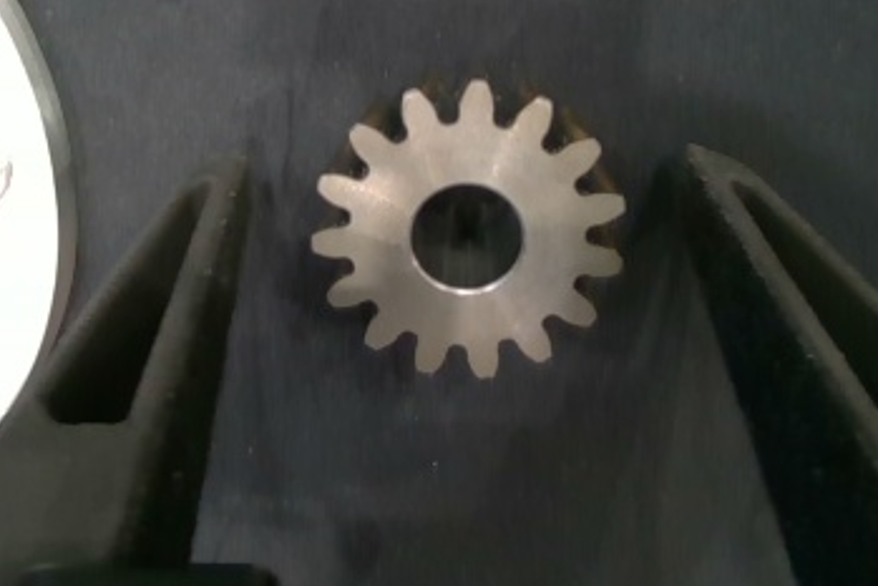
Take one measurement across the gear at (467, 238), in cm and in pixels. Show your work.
True size ≈ 3.7 cm
Edge pixels: (458, 346), (482, 80)
Size in pixels = √((482 − 458)² + (346 − 80)²) = 267 px
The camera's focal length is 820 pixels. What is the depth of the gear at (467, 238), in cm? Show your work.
Depth = focal length × true size ÷ size in pixels = 820 × 3.7 ÷ 267 = 11.4 cm
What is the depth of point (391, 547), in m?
0.154
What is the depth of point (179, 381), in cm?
8.1
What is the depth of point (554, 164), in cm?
10.4
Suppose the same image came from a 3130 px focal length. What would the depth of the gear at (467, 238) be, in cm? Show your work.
Depth = focal length × true size ÷ size in pixels = 3130 × 3.7 ÷ 267 = 43.4 cm
